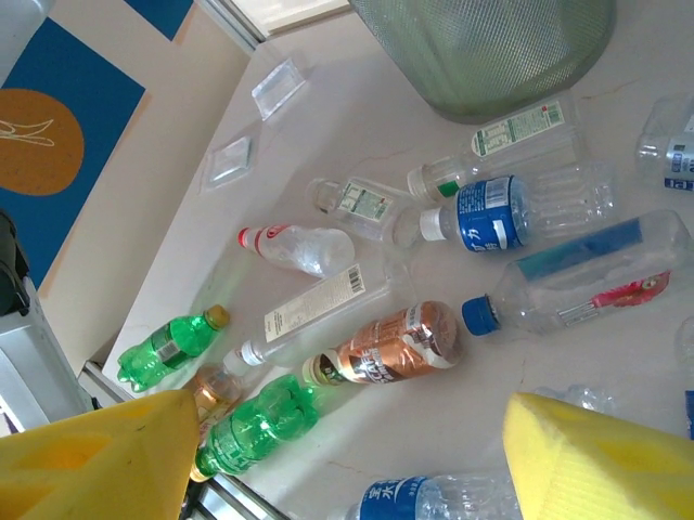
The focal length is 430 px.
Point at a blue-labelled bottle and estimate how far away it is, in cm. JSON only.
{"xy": [510, 211], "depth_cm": 34.2}
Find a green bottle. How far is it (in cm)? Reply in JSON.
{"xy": [187, 336], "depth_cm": 55.5}
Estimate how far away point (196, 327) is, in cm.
56.3
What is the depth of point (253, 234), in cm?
56.1
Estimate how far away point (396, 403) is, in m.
0.40
